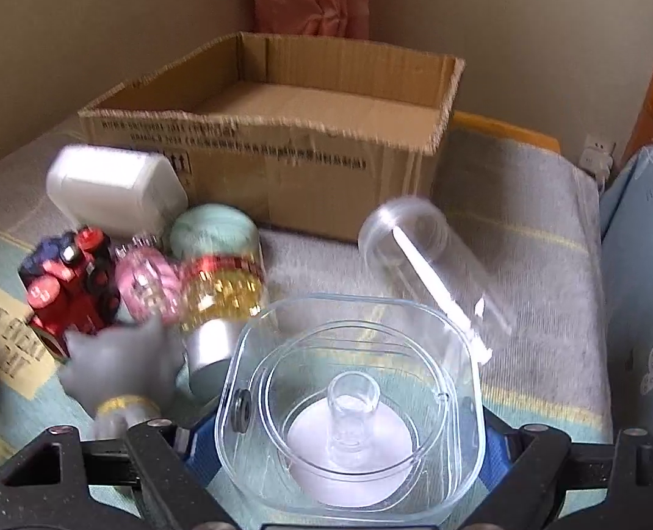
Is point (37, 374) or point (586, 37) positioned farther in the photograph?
point (586, 37)

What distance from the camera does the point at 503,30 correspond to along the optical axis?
3.157 ft

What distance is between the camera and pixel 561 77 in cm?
97.3

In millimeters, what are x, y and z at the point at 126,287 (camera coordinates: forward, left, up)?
(236, 112, -11)

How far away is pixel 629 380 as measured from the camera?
0.593 metres

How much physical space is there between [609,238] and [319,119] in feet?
2.628

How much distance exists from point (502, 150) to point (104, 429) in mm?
411

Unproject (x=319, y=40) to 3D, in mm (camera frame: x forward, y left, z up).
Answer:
(444, 10, 240)

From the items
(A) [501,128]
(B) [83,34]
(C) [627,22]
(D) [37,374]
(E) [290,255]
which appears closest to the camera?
(D) [37,374]

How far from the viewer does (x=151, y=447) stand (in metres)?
0.083

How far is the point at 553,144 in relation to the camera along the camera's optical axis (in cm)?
44.8

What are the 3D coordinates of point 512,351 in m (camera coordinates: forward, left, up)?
(0.236, -0.104, -0.048)

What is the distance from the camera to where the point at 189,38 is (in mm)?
742

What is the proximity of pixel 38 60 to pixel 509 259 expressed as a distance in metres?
0.588

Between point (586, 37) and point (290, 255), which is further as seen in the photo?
point (586, 37)

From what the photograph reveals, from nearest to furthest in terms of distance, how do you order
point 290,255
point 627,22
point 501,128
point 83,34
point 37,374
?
1. point 37,374
2. point 290,255
3. point 501,128
4. point 83,34
5. point 627,22

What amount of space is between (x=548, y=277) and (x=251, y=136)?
214 mm

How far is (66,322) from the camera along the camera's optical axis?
20.2cm

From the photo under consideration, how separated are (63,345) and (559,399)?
26.1cm

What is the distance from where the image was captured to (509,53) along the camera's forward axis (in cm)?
99.1

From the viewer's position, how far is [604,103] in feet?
3.155

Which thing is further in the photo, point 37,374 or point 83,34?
point 83,34

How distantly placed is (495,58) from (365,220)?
977 millimetres
